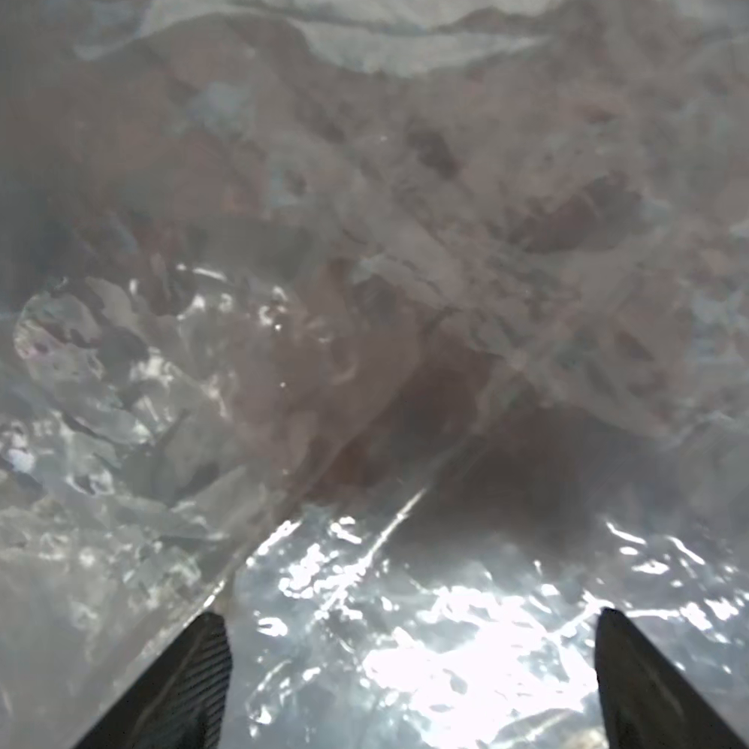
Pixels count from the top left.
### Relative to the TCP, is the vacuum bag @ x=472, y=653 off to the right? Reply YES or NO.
YES

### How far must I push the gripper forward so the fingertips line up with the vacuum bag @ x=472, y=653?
7 millimetres

